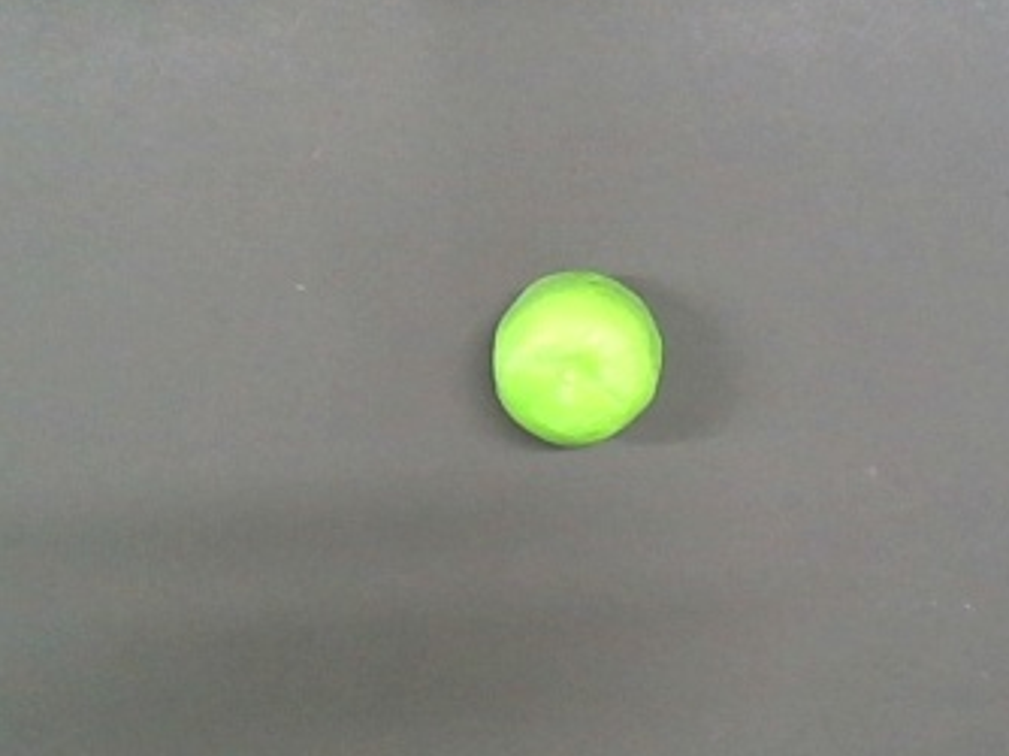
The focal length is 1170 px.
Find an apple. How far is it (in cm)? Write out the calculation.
Location: (578, 364)
Edges: (577, 270), (577, 446)
Apparent span = 446 − 270 = 176 px
Real span ≈ 7.8 cm
Depth = focal length × real span / apparent span = 1170 × 7.8 / 176 = 51.9 cm
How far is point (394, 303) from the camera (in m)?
0.57
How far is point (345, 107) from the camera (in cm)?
55.1
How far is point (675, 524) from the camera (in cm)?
58.8
